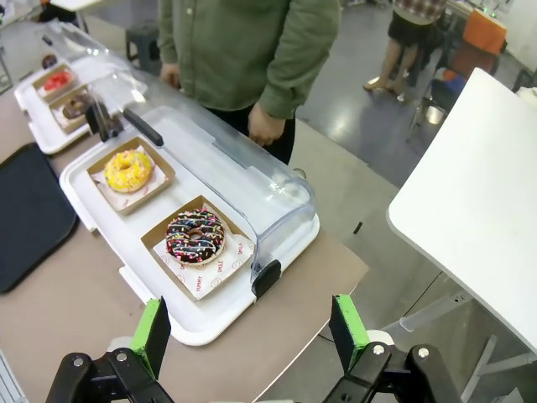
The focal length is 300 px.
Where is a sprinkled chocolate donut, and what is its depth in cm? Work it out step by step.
Position in the image: (195, 234)
Opposite edges: (166, 236), (224, 236)
Size in pixels = 224 - 166 = 58 px
Physical size ≈ 9.1 cm
Depth = focal length * physical size / size in pixels = 300 * 9.1 / 58 = 47.1 cm
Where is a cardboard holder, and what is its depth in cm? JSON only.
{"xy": [169, 174], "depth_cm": 55.4}
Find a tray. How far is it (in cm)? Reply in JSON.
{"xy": [198, 321], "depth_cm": 41.9}
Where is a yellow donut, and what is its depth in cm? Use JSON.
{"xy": [127, 171], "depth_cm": 51.7}
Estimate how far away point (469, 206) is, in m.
0.61
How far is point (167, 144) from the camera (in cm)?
36.7
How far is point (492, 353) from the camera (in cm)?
117.5
